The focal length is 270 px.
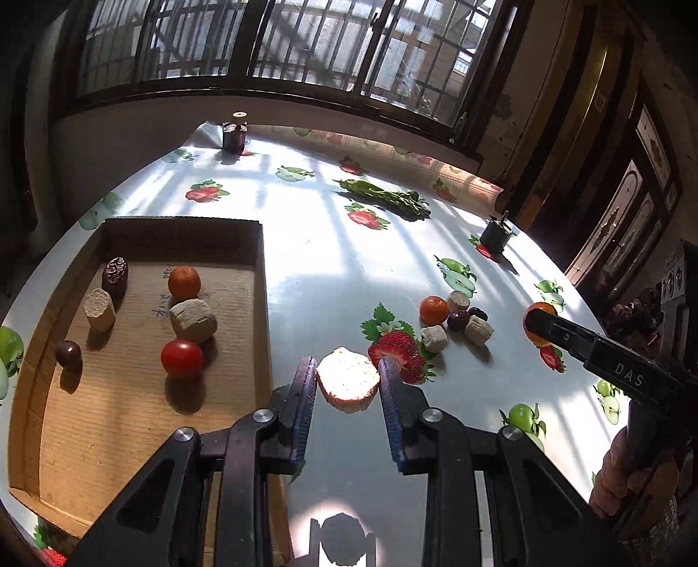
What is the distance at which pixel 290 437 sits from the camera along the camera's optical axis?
71 mm

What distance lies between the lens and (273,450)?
0.066 m

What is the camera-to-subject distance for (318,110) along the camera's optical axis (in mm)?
987

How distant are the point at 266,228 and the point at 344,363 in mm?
249

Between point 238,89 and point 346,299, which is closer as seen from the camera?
point 346,299

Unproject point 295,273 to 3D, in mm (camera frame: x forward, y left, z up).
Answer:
(275, 54, 21)

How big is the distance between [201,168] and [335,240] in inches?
12.76

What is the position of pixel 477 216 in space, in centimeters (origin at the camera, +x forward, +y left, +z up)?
(62.0, -33.6, 20.0)

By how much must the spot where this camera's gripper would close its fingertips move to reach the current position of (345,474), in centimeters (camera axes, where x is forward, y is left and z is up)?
(1.8, 0.1, -8.5)

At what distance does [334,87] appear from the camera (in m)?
1.037

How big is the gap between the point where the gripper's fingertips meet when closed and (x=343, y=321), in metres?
0.116

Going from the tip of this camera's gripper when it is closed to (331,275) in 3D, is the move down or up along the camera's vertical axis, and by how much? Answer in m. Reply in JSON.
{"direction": "up", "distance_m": 0.055}

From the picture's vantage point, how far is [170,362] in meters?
0.142

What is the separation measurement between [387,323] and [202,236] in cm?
21.1

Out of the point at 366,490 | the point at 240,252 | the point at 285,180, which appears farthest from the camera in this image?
the point at 285,180

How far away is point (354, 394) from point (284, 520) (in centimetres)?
7.9

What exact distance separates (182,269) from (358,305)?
0.557 ft

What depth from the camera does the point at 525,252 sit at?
20.85 inches

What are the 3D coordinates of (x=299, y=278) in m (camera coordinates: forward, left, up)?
(0.271, 0.050, 0.016)

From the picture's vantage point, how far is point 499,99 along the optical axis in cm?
96.0

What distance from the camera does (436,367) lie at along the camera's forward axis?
0.774 ft

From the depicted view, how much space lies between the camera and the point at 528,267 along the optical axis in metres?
0.494

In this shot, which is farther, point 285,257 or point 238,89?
point 238,89

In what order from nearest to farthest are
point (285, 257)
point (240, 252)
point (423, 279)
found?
point (240, 252) < point (285, 257) < point (423, 279)

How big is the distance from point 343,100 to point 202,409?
1.369m

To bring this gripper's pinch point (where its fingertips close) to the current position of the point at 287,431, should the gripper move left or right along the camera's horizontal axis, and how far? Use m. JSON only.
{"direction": "left", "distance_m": 0.018}

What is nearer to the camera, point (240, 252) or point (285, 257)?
point (240, 252)
